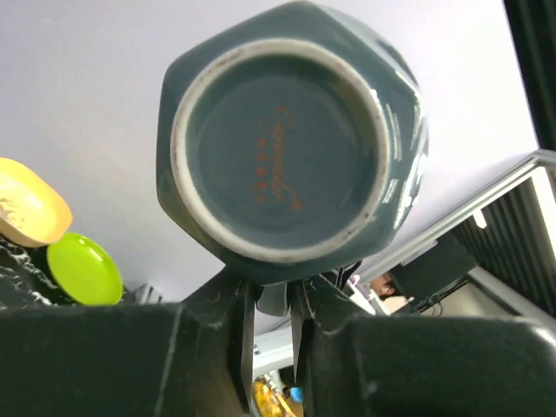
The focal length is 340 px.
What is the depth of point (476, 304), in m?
4.17
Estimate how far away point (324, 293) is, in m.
0.09
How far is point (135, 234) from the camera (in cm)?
70.6
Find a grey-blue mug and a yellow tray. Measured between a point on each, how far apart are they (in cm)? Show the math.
Grey-blue mug: pixel (292, 143), depth ≈ 8.6 cm
Yellow tray: pixel (36, 216), depth ≈ 54.4 cm
Offset across the image ≈ 39.9 cm
Depth offset = 54.4 - 8.6 = 45.8 cm
Total distance = √(offset across the image² + depth offset²) = √(39.9² + 45.8²) = 60.7 cm
